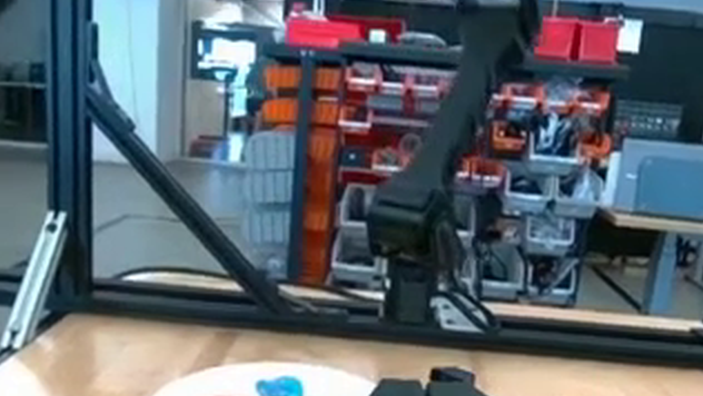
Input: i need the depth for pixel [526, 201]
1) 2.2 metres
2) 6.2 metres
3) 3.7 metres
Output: 1
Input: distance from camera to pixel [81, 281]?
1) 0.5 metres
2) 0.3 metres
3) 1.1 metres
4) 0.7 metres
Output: 4
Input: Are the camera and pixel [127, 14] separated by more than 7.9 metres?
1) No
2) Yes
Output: 1
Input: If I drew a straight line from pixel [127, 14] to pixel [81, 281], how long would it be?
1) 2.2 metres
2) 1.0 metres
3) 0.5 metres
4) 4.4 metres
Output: 4
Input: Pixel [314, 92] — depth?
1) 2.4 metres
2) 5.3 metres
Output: 1
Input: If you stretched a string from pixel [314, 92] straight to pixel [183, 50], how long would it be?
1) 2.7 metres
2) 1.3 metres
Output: 1
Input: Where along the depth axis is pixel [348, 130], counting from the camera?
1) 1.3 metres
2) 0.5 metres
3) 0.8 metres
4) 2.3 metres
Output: 4
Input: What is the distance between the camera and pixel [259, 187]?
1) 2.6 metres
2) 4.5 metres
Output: 1
